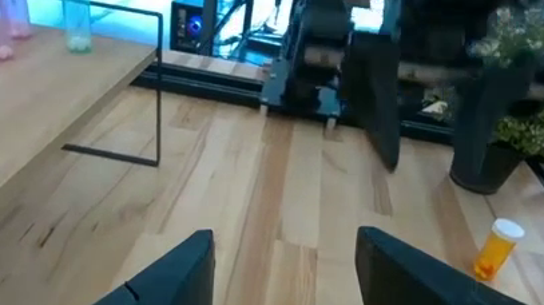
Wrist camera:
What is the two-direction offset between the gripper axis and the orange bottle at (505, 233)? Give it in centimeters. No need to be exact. Go 24cm right and 14cm down.
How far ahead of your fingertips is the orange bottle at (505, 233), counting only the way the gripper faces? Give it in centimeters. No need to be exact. Still 27cm.
